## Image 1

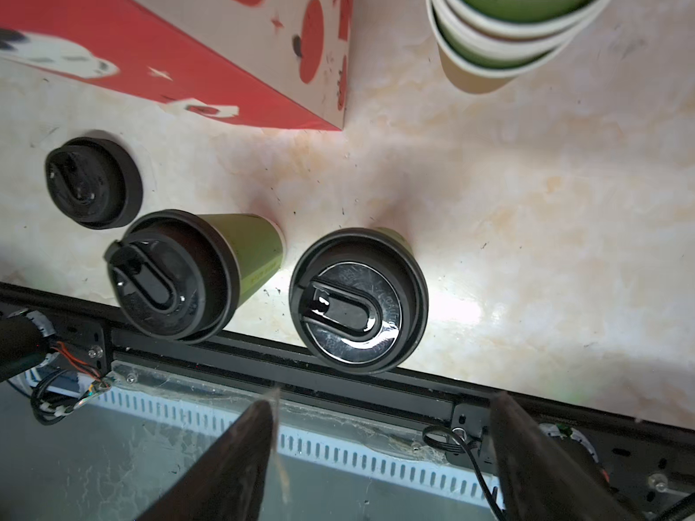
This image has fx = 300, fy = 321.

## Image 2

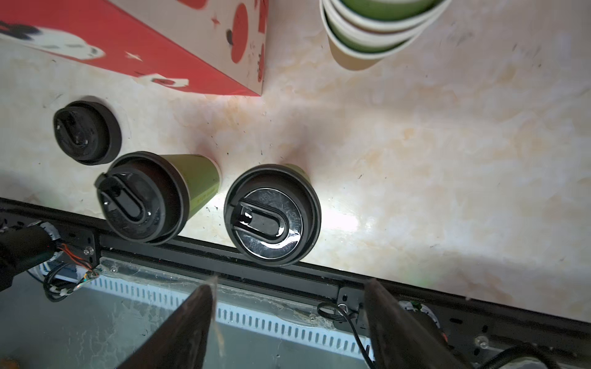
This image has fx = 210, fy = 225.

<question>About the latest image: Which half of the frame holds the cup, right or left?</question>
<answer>Left.</answer>
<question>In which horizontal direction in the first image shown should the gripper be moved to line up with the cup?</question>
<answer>Left.</answer>
